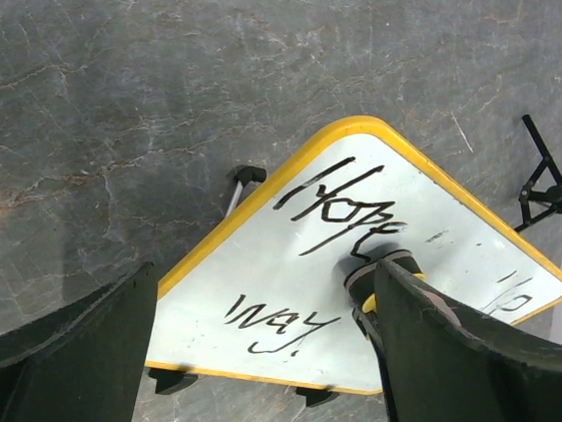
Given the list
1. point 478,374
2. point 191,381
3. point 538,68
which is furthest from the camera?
point 538,68

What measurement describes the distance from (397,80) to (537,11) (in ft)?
0.97

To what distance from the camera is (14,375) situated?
6.4cm

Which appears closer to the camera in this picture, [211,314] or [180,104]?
[211,314]

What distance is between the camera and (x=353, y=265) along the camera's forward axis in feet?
0.77

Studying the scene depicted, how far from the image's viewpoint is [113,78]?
0.26 m

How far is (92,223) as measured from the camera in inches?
10.37

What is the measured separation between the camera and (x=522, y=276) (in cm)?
30.2

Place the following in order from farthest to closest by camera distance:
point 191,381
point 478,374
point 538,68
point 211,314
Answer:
point 538,68, point 191,381, point 211,314, point 478,374

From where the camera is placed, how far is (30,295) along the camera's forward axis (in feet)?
0.81

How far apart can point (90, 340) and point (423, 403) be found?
0.253 feet

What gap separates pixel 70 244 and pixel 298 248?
142 millimetres

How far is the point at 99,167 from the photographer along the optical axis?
26.1cm

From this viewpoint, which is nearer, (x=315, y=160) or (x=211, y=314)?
(x=315, y=160)

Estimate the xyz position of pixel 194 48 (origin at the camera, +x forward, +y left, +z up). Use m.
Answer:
(0.286, 0.057, 0.108)

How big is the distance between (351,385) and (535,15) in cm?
51.6

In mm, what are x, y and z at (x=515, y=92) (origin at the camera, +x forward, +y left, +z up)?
(561, -300, 152)

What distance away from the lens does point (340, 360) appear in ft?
1.10

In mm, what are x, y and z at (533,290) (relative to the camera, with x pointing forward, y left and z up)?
(323, -186, -59)

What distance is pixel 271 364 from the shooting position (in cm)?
31.4

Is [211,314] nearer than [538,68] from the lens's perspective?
Yes

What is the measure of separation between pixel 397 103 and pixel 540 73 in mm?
311

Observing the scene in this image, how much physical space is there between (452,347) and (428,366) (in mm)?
16
